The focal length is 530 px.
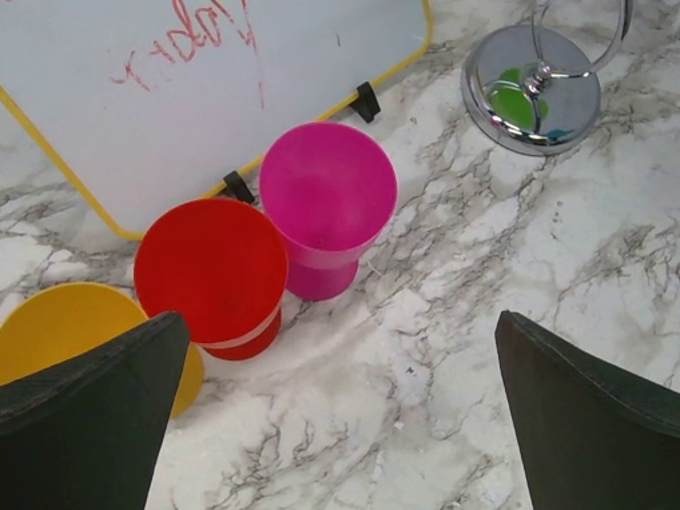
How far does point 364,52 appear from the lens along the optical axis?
1.564ft

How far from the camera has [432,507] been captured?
0.420 meters

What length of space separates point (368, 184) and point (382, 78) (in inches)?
7.45

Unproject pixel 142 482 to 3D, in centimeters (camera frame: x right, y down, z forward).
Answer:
(-4.5, 5.2, 12.2)

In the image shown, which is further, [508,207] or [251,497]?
[508,207]

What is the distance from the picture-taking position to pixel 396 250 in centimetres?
48.0

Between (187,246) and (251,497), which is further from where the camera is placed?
(251,497)

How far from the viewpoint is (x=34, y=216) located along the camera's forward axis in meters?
0.460

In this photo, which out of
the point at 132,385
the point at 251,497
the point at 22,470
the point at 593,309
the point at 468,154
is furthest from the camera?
the point at 468,154

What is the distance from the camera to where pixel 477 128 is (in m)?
0.525

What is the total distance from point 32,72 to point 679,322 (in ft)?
1.882

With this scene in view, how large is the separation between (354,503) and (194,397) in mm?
155

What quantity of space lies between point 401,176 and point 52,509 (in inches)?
17.44

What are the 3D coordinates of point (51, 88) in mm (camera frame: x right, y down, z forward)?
(-192, -111, 356)

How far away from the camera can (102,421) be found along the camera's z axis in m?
0.104

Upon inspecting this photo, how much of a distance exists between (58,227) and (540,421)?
1.487 ft

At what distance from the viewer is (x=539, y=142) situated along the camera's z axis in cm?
50.8

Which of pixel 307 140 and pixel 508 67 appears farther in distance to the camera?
pixel 508 67

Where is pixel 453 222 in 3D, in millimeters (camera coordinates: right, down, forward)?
(108, -31, 493)

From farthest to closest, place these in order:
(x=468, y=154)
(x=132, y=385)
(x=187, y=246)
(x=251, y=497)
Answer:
(x=468, y=154)
(x=251, y=497)
(x=187, y=246)
(x=132, y=385)

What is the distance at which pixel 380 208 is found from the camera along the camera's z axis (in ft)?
1.117

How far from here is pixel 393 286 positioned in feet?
1.543

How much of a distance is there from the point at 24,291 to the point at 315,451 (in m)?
0.274
